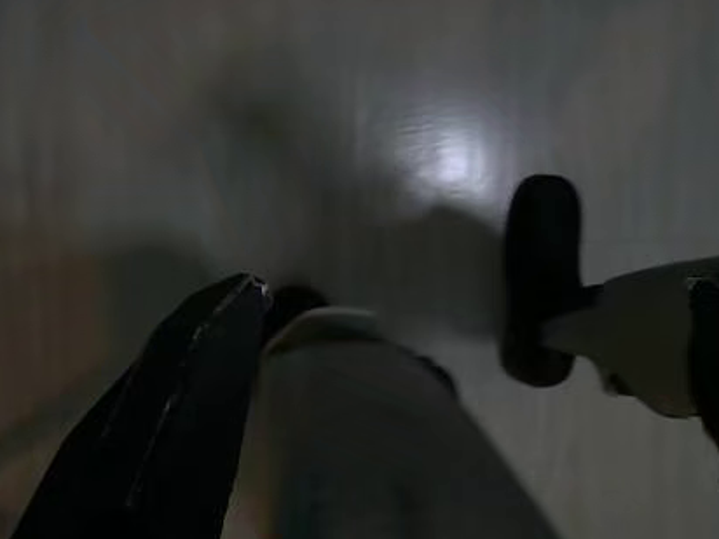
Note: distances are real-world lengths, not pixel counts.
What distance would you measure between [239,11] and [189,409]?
0.572 m

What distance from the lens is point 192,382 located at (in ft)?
0.268

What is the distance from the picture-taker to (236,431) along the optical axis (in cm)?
10.0

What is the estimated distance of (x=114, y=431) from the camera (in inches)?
3.01

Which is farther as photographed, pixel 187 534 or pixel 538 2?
pixel 538 2

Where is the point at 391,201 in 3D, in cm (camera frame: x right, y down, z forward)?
(2.9, -6.1, 62.9)

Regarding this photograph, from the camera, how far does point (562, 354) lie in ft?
2.049

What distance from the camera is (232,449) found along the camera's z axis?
3.91 inches

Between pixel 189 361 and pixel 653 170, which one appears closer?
pixel 189 361

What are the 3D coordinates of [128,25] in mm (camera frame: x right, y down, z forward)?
(-189, -201, 592)

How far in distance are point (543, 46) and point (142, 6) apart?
0.348m

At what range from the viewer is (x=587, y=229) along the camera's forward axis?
2.149ft

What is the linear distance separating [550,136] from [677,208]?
0.148 meters

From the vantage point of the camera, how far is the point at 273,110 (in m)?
0.608

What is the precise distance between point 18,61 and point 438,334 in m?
0.418

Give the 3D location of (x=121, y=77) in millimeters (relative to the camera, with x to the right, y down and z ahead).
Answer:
(-195, -158, 596)

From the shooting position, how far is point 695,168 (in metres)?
0.657

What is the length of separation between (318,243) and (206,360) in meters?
0.541

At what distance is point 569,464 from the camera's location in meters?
0.677

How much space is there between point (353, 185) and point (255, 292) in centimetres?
52.2
